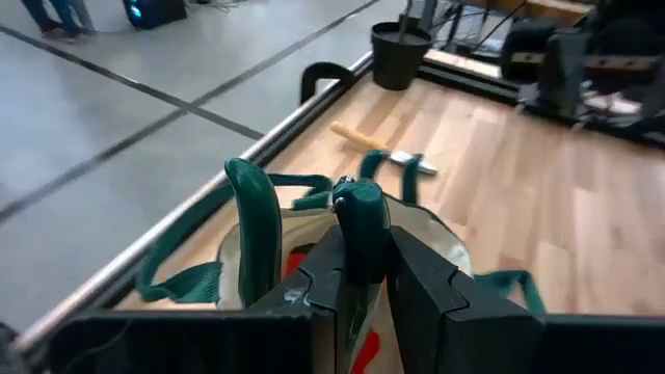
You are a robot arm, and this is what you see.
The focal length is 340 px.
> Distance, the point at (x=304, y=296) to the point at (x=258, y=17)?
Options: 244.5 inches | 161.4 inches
161.4 inches
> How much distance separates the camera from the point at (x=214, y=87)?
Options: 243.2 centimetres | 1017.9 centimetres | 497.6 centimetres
243.2 centimetres
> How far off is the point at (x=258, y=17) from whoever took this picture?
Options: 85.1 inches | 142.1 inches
142.1 inches
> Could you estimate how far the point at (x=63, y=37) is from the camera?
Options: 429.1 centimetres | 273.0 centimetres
273.0 centimetres
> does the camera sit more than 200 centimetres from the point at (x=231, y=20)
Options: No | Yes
Yes
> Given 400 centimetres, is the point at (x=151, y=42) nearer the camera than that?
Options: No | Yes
Yes
